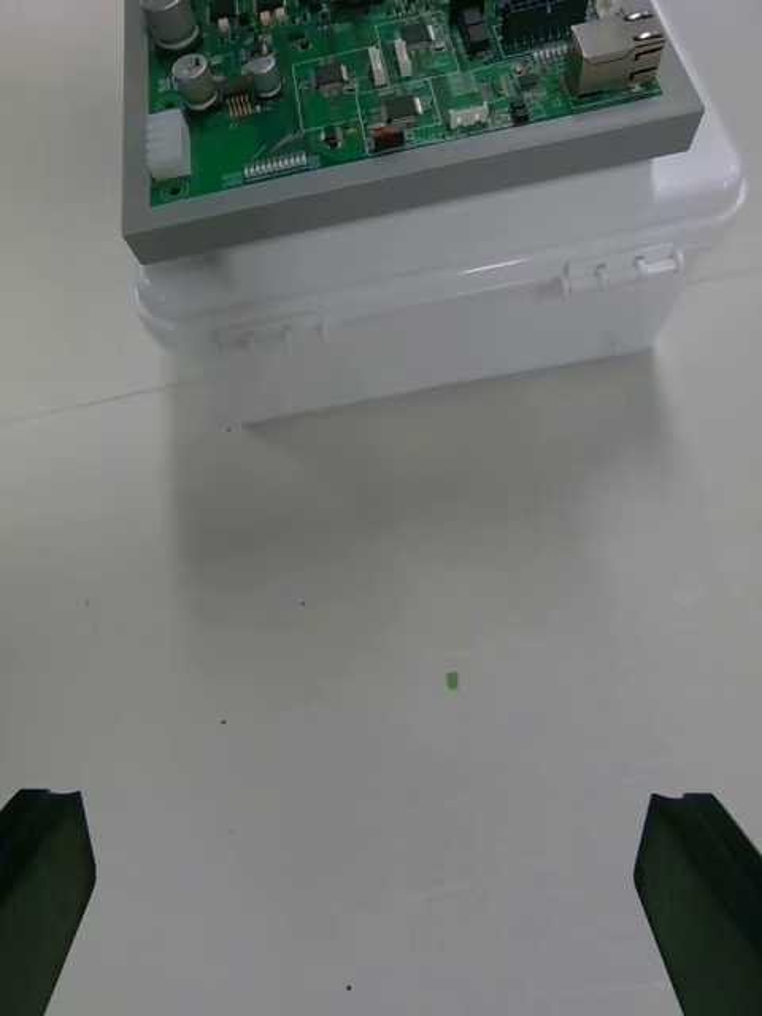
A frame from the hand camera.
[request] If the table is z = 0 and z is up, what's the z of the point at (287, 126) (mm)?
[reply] 157 millimeters.
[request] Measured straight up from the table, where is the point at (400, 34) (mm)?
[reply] 158 millimeters.
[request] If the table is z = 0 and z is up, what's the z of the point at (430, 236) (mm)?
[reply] 124 millimeters.
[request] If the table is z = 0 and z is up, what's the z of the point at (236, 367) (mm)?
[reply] 67 millimeters.
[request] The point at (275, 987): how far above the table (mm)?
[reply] 0 millimeters.
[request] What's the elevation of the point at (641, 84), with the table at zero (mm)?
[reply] 159 millimeters.
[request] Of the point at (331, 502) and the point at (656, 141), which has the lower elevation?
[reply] The point at (331, 502).
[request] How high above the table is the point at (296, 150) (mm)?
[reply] 158 millimeters.
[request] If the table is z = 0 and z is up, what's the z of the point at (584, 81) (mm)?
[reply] 164 millimeters.
